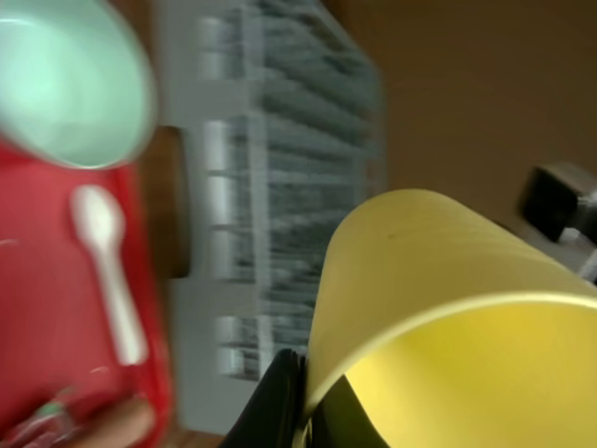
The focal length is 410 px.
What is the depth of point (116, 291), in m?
0.334
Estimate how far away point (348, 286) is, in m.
0.097
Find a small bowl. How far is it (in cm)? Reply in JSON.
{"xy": [62, 66], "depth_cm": 29.2}
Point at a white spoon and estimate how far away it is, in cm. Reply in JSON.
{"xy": [96, 207], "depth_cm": 31.5}
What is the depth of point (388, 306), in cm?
7.5
